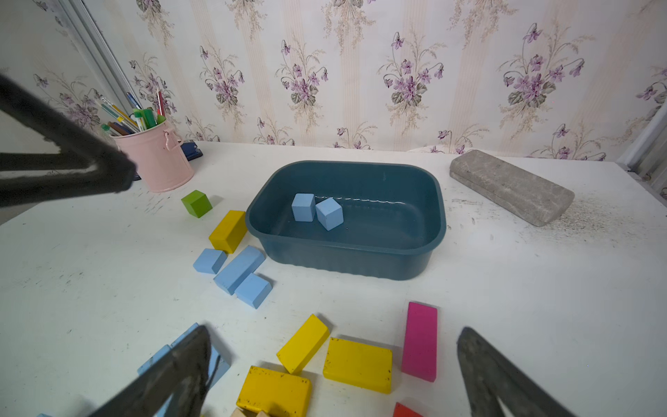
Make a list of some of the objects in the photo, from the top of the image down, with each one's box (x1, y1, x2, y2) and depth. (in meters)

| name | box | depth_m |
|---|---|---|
| dark blue object | [133, 141, 203, 181] | 0.570 |
| gray stone block | [450, 150, 575, 227] | 0.330 |
| dark blue object | [246, 161, 446, 280] | 0.372 |
| green cube | [181, 190, 212, 218] | 0.403 |
| light blue block | [291, 193, 315, 222] | 0.365 |
| light blue block | [315, 197, 344, 231] | 0.349 |
| yellow block | [209, 210, 247, 253] | 0.332 |
| light blue block | [214, 246, 264, 295] | 0.297 |
| light blue block | [193, 248, 227, 274] | 0.319 |
| light blue block | [236, 273, 272, 309] | 0.281 |
| magenta block | [402, 302, 438, 382] | 0.214 |
| wooden block | [277, 315, 330, 374] | 0.230 |
| yellow block | [323, 338, 392, 394] | 0.214 |
| yellow block | [236, 366, 312, 417] | 0.202 |

